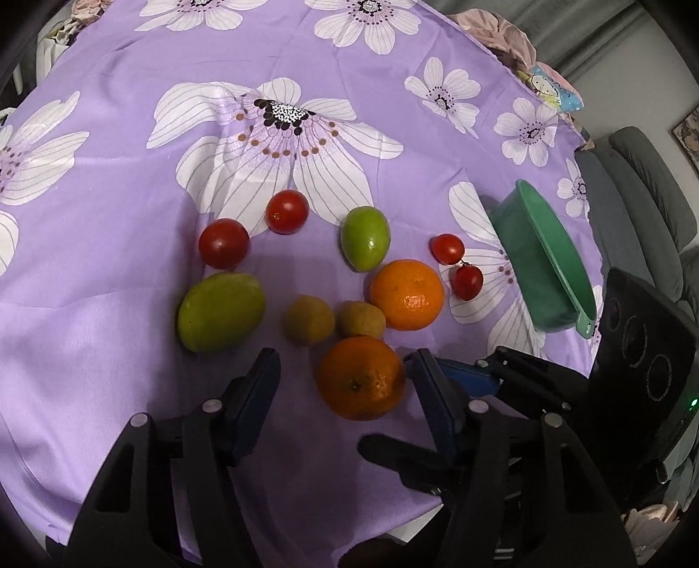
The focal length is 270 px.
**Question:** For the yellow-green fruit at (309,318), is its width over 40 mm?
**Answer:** No

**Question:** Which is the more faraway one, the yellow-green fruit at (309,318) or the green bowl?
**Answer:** The green bowl

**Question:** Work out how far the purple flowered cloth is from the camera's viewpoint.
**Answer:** Approx. 136 mm

